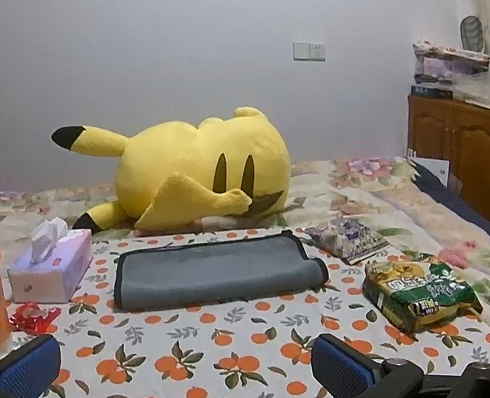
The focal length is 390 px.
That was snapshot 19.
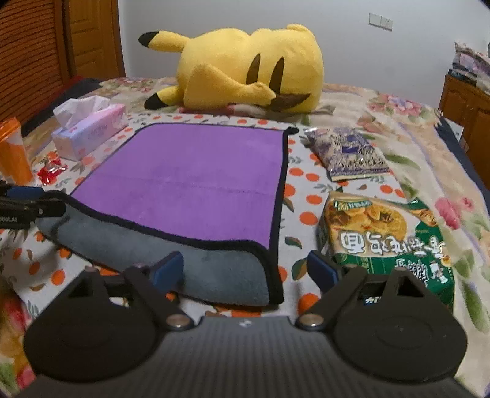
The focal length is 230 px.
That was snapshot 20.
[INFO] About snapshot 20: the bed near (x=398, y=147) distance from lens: 16.8 inches
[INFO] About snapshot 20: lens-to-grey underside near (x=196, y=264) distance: 7.3 inches
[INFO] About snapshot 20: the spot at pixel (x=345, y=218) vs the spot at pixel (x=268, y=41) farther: the spot at pixel (x=268, y=41)
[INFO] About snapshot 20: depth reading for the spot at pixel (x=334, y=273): 3.9 inches
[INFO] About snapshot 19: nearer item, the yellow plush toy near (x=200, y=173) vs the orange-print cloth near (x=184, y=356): the orange-print cloth
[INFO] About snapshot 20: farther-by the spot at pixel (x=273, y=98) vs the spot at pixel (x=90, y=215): 10.2 inches
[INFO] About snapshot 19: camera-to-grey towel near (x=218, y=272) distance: 22.5 inches
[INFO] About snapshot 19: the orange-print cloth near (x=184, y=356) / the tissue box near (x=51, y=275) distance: 9.1 inches
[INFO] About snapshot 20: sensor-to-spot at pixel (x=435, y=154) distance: 16.9 inches
